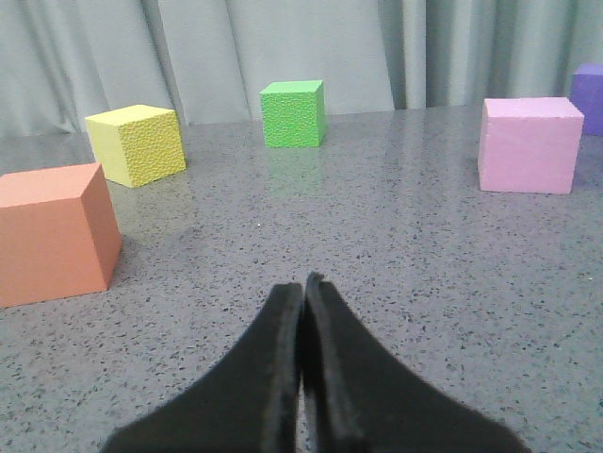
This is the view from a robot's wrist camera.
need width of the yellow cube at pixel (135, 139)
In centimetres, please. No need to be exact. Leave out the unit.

8

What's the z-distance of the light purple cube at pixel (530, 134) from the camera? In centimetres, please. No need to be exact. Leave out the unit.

34

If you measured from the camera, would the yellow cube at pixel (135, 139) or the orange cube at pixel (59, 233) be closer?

orange cube

